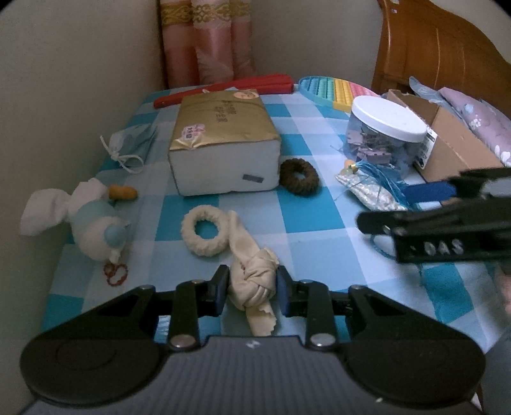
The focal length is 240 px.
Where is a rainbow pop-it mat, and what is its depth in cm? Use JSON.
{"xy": [332, 91], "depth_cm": 41.8}
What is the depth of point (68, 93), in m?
0.173
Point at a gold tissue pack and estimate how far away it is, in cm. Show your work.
Position in the image: (220, 140)
Edge pixels: (169, 145), (280, 138)
Span in the image = sqrt((280 - 169)^2 + (145 - 138)^2) = 111 px
True span ≈ 8.9 cm
Depth = focal length * true span / span in the image = 240 * 8.9 / 111 = 19.2 cm
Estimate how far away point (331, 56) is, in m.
0.938
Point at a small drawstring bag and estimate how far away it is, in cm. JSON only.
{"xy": [131, 144], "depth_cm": 24.0}
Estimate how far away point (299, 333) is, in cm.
13.0
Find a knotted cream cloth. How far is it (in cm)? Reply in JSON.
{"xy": [254, 282], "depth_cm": 12.9}
